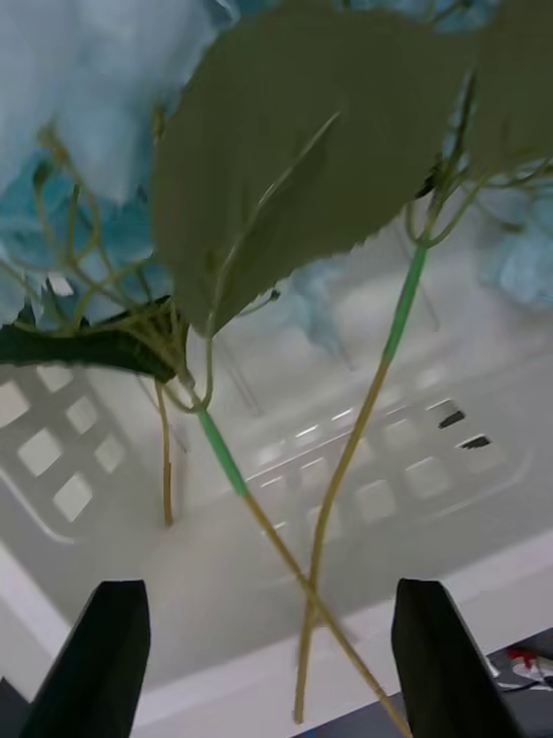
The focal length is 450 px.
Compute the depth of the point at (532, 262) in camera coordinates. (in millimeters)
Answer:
226 mm
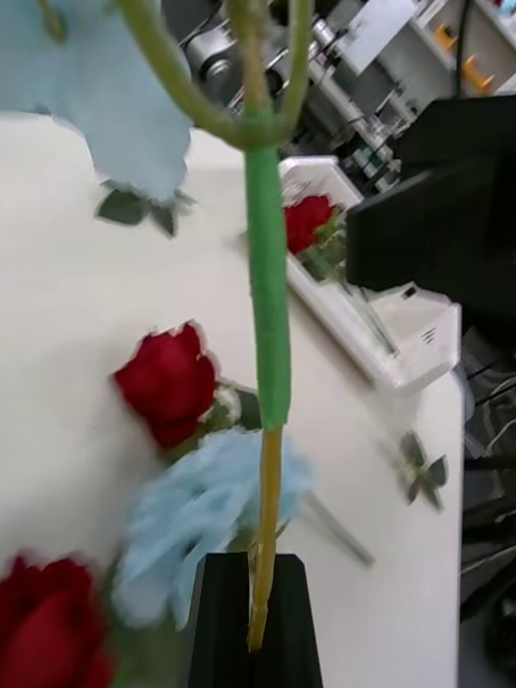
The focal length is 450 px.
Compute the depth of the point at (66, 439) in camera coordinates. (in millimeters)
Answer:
303 mm
